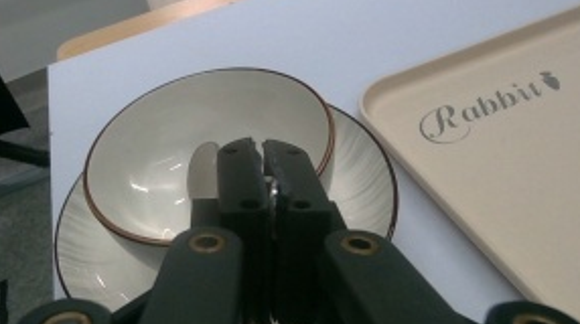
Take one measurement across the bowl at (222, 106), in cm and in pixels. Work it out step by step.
Physical size: about 11.4 cm
Edges: (88, 200), (315, 95)
Size in the image = sqrt((315 - 88)^2 + (200 - 95)^2) = 250 px
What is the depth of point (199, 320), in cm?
6.0
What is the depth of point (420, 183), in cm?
24.5
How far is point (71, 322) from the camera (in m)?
0.062
